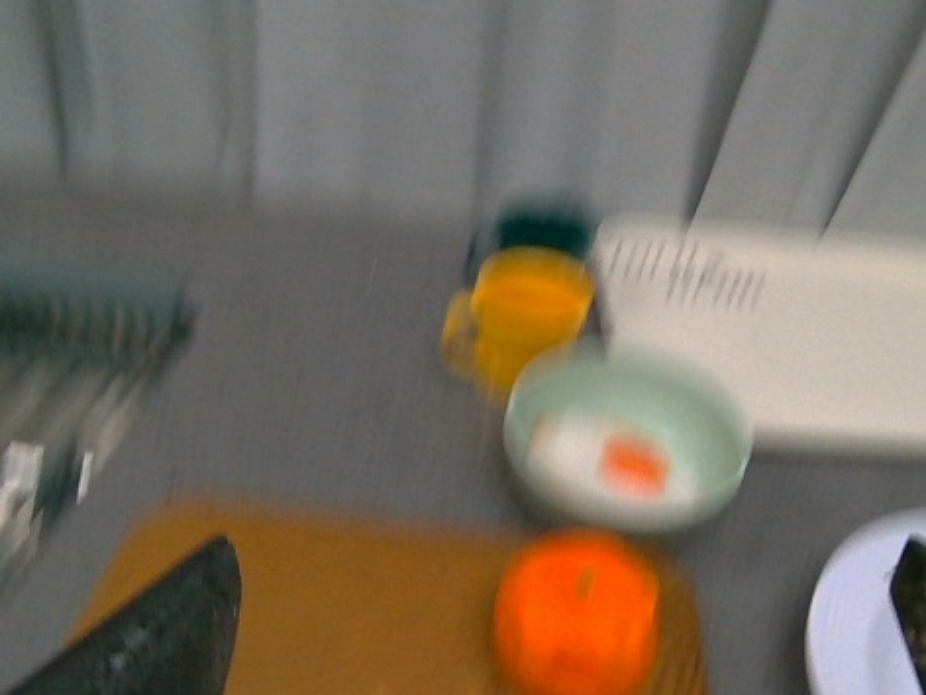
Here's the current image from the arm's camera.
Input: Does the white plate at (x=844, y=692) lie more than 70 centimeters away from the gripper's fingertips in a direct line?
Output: no
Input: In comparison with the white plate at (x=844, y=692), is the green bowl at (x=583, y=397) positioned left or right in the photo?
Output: left
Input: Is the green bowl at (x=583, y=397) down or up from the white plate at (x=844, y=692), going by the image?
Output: up
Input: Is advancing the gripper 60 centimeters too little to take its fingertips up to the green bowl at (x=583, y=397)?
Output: no
